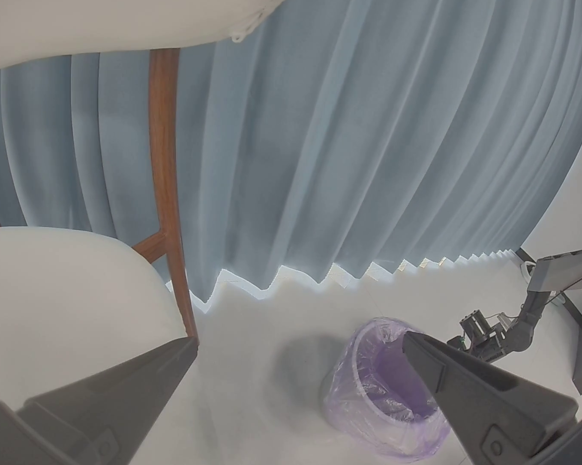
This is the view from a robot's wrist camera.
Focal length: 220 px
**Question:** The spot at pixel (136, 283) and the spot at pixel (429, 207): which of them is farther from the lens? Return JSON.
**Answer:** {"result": "spot at pixel (429, 207)"}

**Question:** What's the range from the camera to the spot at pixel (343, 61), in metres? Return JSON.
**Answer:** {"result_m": 0.392}

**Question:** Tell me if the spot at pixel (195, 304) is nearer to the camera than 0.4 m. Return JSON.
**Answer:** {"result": false}

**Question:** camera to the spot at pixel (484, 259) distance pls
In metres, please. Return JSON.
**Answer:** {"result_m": 1.325}

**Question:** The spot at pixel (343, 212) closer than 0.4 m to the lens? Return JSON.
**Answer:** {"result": false}

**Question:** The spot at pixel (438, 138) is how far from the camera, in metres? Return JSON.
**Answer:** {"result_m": 0.509}

